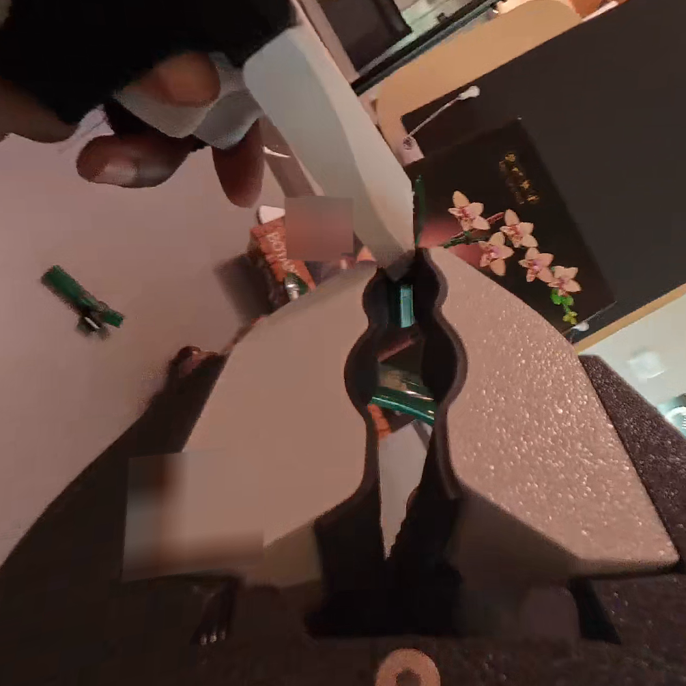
Input: camera to the point at (267, 216) distance pls
Give it in cm.
Output: 54.7 cm
Input: camera to the point at (119, 209) distance pls
Give it in cm.
Output: 35.2 cm
Input: camera to the point at (459, 176) distance pls
Give it in cm.
Output: 44.9 cm
Input: camera to the point at (431, 41) distance pls
Give it in cm.
Output: 159.5 cm
Input: camera to the point at (418, 318) distance pls
Give it in cm.
Output: 12.4 cm
Input: camera to the point at (196, 193) distance pls
Give it in cm.
Output: 45.3 cm
Input: How far does the point at (131, 218) lie from the point of view of this shot, in cm?
Output: 35.8 cm
